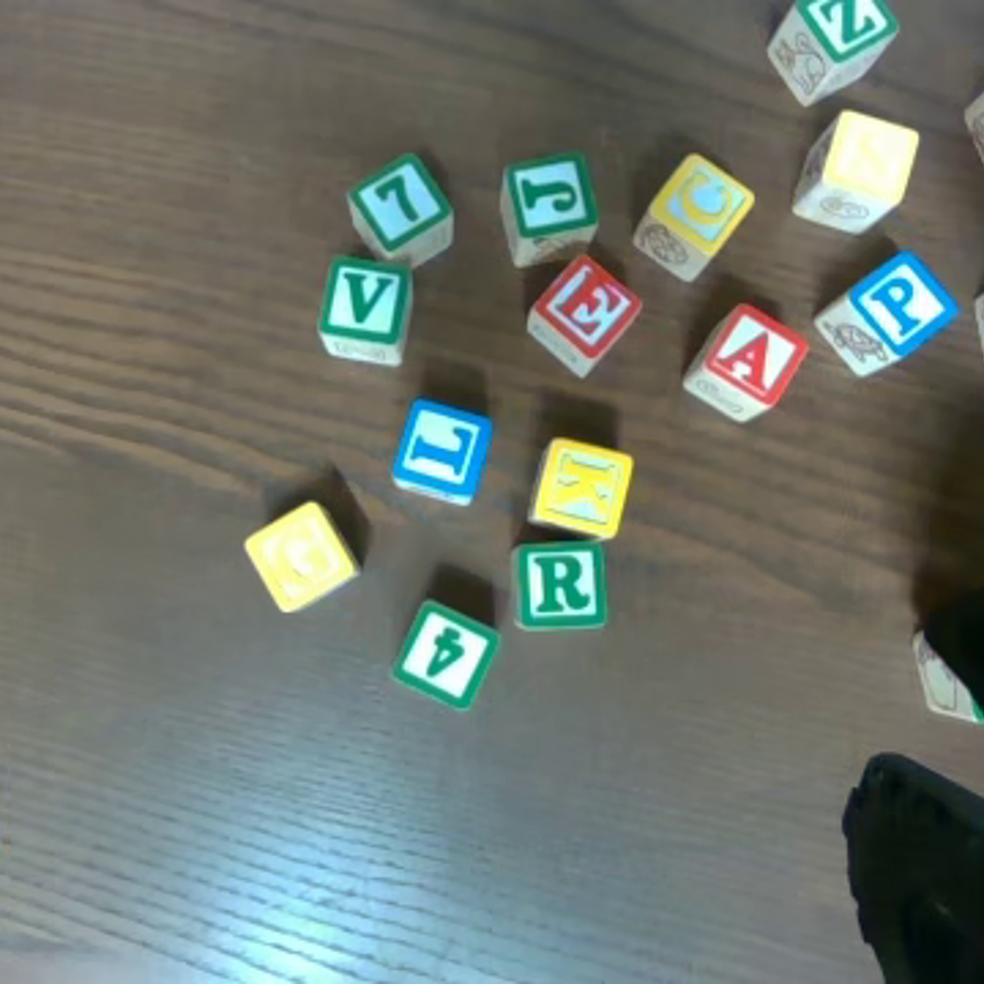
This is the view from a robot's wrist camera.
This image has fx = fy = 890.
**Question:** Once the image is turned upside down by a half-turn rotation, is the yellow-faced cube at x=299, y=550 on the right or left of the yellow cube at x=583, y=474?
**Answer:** Right.

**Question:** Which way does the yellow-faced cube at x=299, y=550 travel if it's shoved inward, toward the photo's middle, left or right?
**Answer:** Right.

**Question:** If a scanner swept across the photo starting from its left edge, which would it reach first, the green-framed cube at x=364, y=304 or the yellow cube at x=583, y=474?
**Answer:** The green-framed cube.

